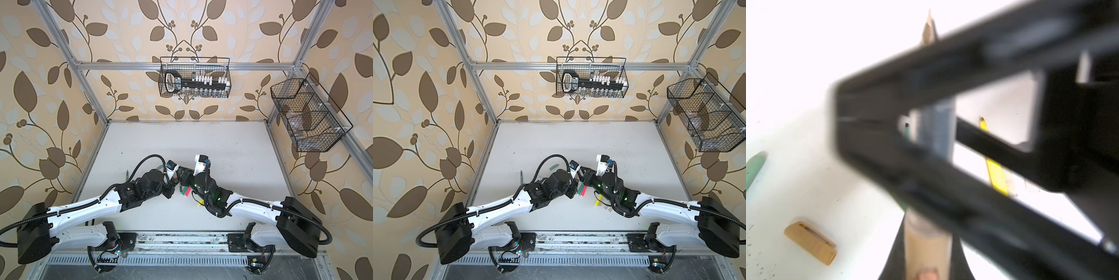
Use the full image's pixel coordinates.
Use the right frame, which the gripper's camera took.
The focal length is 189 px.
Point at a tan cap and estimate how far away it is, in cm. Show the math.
Pixel: (810, 243)
Opposite edges: (790, 224), (834, 258)
Apparent span = √((834 - 790)² + (258 - 224)²) = 56 px
Physical span ≈ 5.8 cm
Distance from the camera = focal length · physical span / apparent span = 189 · 5.8 / 56 = 19.6 cm
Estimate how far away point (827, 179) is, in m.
0.227
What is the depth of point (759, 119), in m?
0.247
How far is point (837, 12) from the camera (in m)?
0.346
